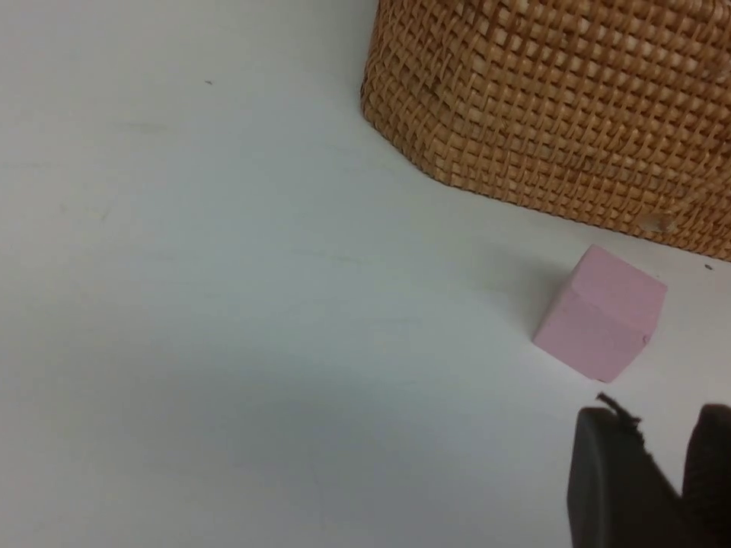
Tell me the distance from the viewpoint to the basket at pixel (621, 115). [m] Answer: 0.297
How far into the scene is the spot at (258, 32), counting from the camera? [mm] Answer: 375
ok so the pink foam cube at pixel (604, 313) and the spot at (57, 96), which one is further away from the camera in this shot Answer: spot at (57, 96)
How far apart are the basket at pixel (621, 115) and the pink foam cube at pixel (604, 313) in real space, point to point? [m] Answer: 0.100
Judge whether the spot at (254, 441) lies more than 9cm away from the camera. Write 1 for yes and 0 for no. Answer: 1
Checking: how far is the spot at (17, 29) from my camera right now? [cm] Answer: 31.6
